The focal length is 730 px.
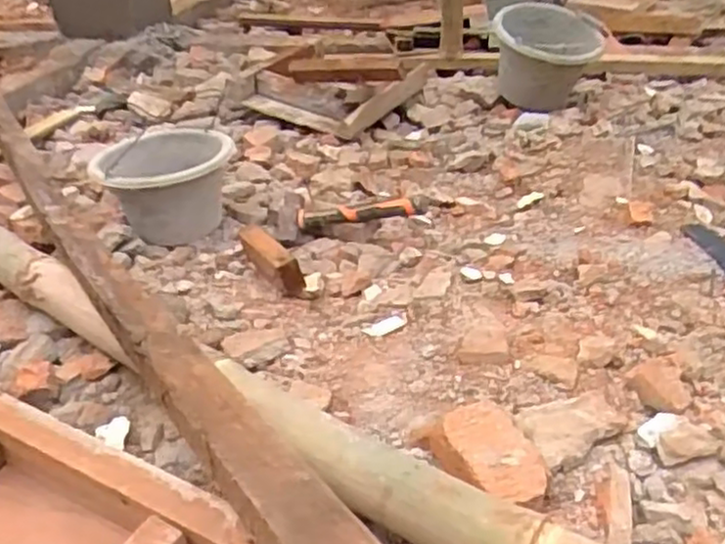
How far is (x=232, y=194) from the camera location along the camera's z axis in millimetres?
1531

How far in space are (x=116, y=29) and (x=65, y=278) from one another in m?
1.76

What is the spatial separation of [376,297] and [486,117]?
845mm

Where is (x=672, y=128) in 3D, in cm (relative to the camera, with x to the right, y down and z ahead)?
(68.1, -31.5, 159.2)

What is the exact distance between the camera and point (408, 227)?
4.423ft

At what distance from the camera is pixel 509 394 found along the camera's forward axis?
2.943ft

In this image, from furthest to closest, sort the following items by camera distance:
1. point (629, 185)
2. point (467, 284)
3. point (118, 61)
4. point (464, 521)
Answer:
point (118, 61) > point (629, 185) > point (467, 284) > point (464, 521)

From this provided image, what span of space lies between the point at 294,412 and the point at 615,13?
77.14 inches

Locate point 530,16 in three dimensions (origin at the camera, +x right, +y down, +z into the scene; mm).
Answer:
(410, -623, 1775)

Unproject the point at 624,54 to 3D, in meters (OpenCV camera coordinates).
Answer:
(0.720, -0.598, 1.996)

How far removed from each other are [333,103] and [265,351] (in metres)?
0.97

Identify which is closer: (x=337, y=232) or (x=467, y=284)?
(x=467, y=284)

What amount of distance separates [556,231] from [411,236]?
260mm

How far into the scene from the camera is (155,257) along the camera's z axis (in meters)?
1.30

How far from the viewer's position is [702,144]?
1.53 m

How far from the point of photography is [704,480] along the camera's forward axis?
2.574 feet

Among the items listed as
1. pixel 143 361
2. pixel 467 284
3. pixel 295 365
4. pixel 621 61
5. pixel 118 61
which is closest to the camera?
pixel 143 361

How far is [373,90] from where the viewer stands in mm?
1770

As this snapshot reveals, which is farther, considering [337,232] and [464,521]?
[337,232]

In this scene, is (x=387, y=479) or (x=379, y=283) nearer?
(x=387, y=479)

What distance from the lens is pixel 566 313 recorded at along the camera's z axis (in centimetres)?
105.3

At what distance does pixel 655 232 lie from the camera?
1250mm

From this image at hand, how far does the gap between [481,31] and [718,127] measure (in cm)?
81.3
